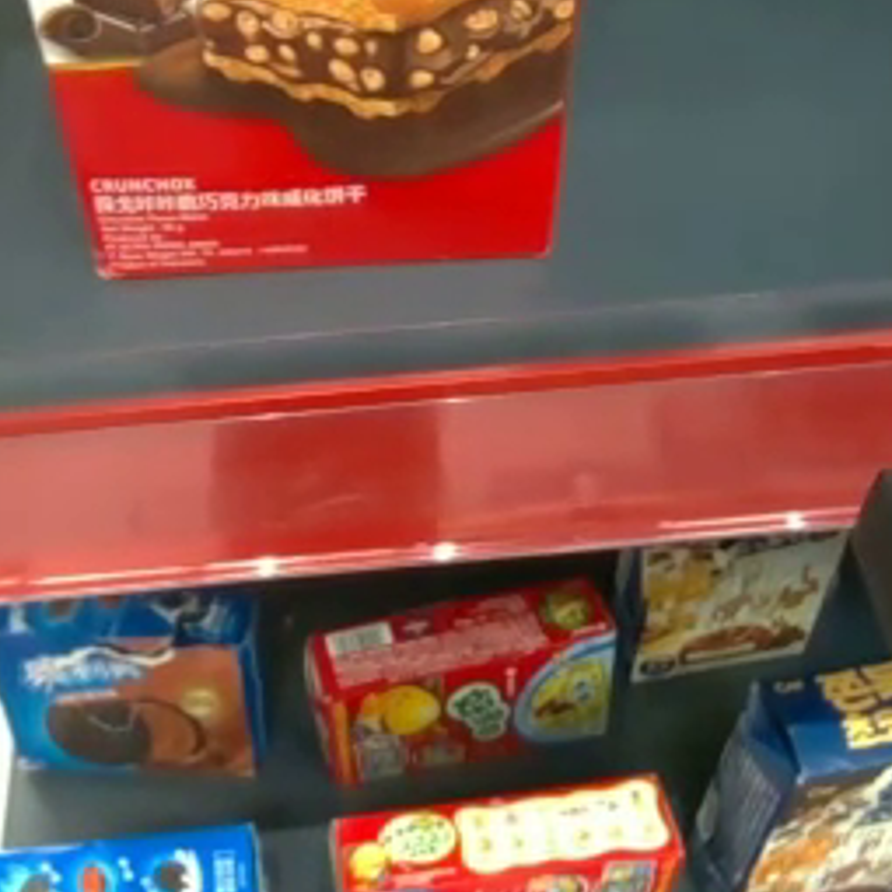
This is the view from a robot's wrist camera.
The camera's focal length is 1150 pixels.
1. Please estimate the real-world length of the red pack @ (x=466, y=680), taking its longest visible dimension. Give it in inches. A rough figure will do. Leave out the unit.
6
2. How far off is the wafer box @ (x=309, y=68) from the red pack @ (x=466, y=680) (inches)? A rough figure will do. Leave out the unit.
15
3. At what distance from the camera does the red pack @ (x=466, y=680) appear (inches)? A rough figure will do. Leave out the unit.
22
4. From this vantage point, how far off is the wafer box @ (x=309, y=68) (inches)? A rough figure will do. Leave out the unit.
8
